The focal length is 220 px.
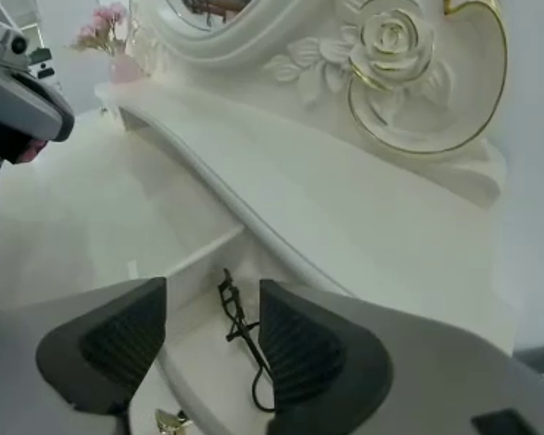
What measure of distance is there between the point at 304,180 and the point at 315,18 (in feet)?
0.48

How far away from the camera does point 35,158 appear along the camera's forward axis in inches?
11.70

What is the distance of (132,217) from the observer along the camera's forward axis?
241 mm

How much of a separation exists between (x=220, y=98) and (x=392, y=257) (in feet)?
0.95

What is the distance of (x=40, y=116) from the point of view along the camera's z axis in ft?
0.29

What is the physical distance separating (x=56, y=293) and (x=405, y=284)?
0.29 m

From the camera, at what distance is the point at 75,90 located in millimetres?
614

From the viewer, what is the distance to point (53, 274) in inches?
6.59

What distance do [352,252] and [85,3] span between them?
1.19 m

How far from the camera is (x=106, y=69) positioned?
669 millimetres

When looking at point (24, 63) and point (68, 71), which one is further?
point (68, 71)

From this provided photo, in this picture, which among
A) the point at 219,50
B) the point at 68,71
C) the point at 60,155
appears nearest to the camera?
the point at 219,50

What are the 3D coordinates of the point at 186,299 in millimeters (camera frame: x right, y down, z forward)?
(-68, 72, 178)

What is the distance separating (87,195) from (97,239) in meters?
0.10

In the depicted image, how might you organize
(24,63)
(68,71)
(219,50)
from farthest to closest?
(68,71), (219,50), (24,63)

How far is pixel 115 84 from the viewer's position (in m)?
0.38

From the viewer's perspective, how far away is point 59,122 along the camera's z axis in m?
0.10

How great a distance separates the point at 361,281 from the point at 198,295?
131mm

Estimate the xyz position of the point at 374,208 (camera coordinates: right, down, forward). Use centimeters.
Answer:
(7.2, -0.5, 15.8)

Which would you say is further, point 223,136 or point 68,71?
point 68,71

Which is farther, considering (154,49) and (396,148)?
(154,49)

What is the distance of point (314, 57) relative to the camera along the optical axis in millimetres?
181

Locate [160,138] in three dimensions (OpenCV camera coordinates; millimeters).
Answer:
(-215, -153, 377)
